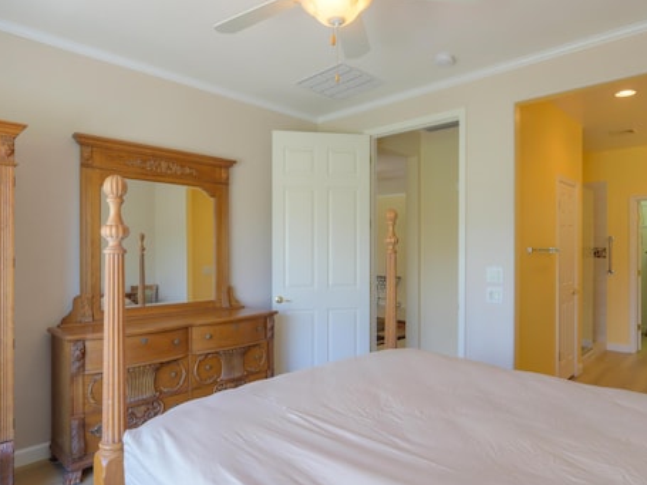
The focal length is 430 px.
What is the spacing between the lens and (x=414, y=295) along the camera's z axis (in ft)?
15.6

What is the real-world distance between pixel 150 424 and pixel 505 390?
121 centimetres

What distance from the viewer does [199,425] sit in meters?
1.24

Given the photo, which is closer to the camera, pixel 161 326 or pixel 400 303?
pixel 161 326

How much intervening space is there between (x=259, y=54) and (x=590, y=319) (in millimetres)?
5290

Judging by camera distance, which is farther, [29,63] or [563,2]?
[29,63]

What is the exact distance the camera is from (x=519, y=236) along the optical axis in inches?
118

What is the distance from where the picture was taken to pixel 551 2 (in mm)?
2225

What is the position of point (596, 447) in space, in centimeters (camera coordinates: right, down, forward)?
(71, 53, 109)

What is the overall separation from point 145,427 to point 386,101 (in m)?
3.12

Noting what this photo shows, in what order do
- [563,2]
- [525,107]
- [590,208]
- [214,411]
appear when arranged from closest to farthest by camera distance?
1. [214,411]
2. [563,2]
3. [525,107]
4. [590,208]

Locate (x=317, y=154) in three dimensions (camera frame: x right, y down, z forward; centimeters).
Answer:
(-4, -74, 367)

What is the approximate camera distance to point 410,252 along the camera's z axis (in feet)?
15.9

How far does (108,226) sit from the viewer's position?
1.42 metres

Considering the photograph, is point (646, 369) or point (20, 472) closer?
point (20, 472)

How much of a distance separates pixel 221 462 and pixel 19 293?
85.4 inches

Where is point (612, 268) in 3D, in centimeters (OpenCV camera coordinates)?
(374, 34, 548)

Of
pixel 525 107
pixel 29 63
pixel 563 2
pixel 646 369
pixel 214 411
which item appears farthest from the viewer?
pixel 646 369

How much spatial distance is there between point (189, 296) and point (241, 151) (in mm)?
1269

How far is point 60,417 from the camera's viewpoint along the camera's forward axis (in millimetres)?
2516

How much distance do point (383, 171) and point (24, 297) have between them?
5.18 metres

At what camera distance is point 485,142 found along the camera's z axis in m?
3.05

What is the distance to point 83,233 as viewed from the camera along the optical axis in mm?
2800
